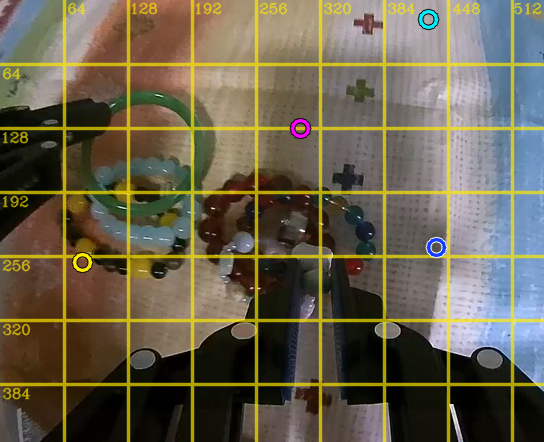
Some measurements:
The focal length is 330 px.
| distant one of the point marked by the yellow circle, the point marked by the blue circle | The point marked by the yellow circle. |
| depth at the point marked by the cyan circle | 175 mm. |
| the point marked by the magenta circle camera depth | 176 mm. |
